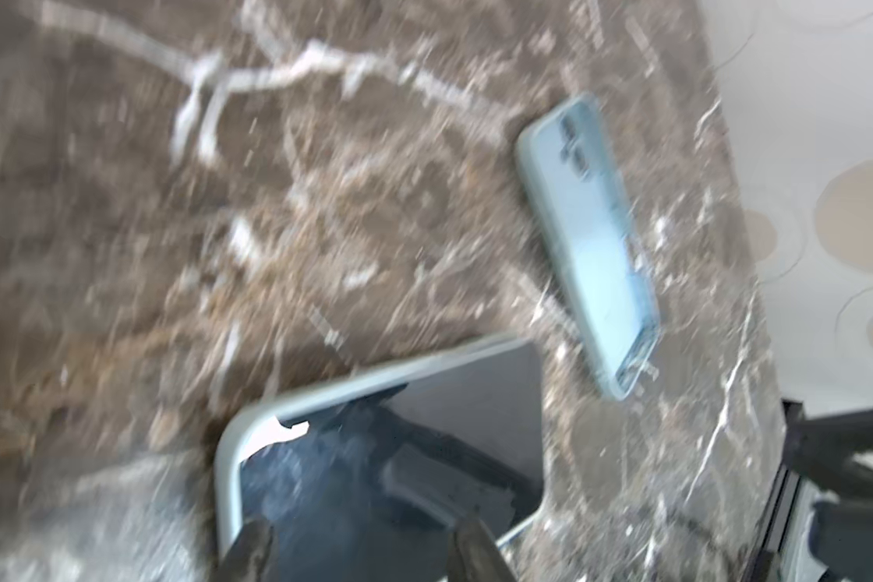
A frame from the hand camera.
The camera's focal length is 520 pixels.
Determine if the end effector, advanced 10 cm along its pointing direction, would still be short of the phone at x=364, y=460. Answer yes or no.
Answer: No.
What's the sideways correction so the jaws line up with the phone at x=364, y=460 in cm?
Answer: Right 0.3 cm.
